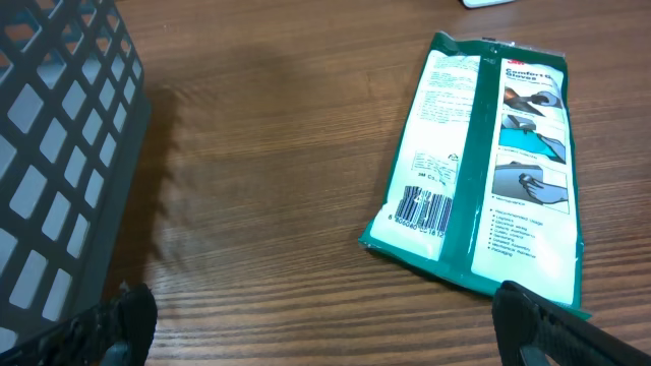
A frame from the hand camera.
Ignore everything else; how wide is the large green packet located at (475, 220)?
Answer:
About 13.3 centimeters, judging by the image.
